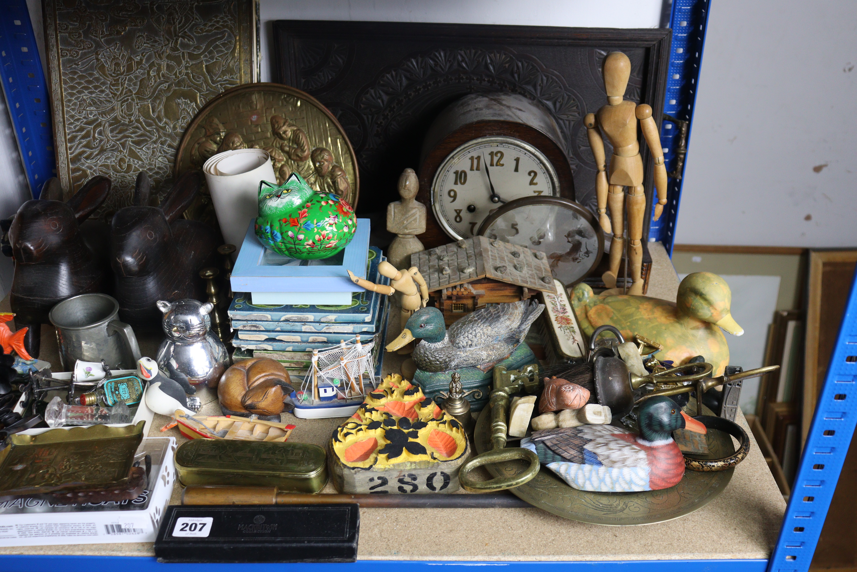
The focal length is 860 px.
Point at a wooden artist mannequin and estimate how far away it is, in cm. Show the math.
Position in the image: (625, 168)
Edge pixels: (618, 51), (630, 293)
Span in the image = √((630 - 618)² + (293 - 51)²) = 242 px
Actual span ≈ 31.0 cm
Distance from the camera = focal length × actual span / span in the image = 860 × 31.0 / 242 = 110.2 cm
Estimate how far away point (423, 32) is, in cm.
126.5
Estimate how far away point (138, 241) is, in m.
1.018
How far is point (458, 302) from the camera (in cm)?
109.8
